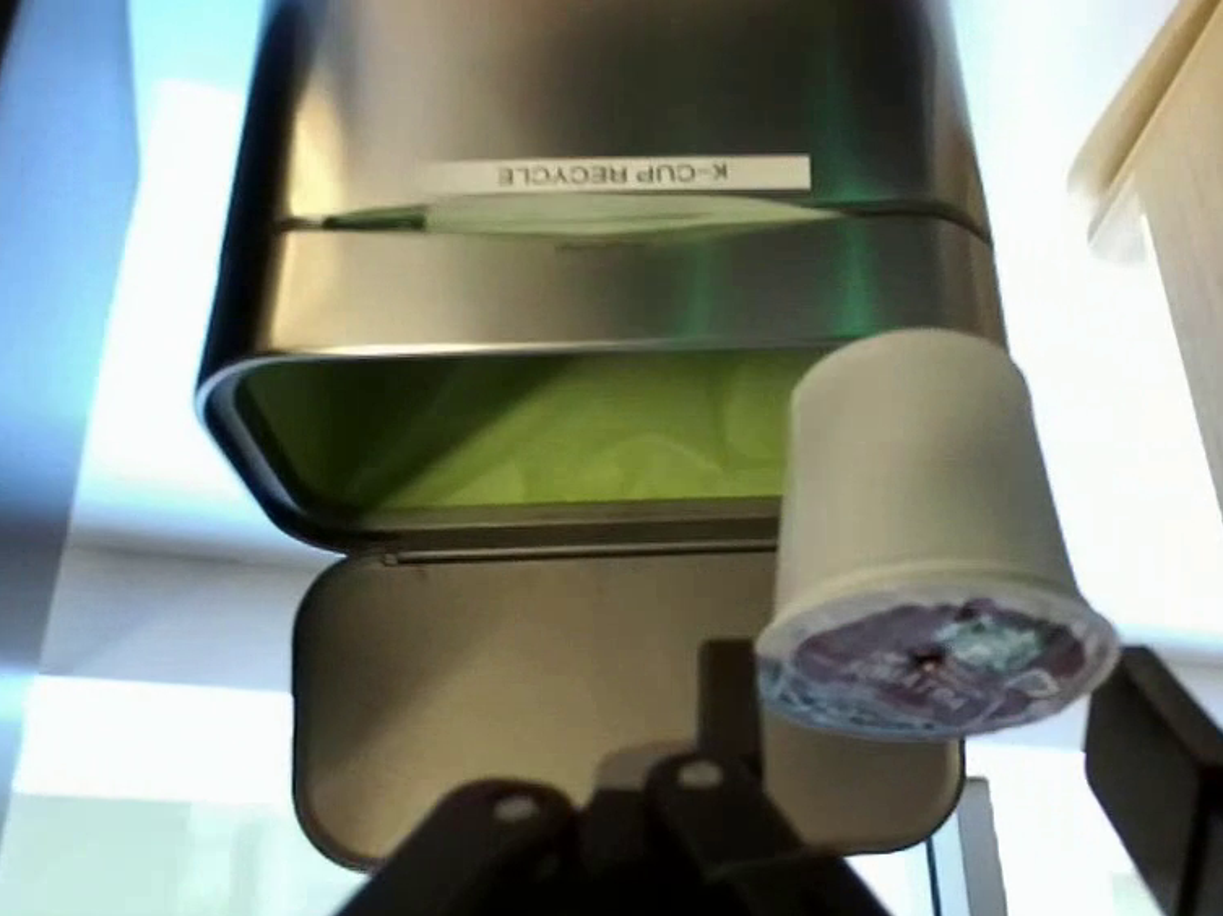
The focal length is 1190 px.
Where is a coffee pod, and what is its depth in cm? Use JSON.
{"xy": [916, 473], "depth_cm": 16.2}
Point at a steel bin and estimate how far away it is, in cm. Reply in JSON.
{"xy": [616, 98], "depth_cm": 36.4}
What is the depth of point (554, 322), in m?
0.334
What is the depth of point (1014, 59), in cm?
49.8
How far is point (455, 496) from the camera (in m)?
0.429
